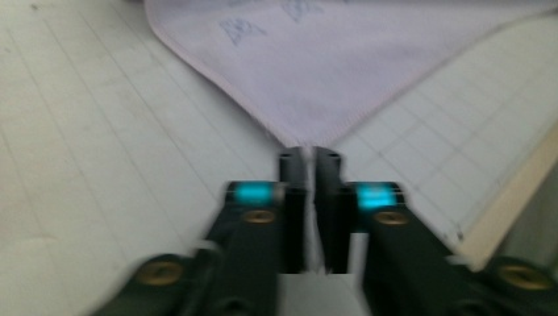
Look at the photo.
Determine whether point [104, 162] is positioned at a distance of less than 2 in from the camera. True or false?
False
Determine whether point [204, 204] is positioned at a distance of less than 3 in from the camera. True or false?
False
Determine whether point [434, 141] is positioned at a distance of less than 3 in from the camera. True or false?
False
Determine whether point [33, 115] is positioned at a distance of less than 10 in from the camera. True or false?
True
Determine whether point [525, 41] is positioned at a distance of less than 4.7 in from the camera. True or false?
False
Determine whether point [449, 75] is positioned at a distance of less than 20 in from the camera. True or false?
True
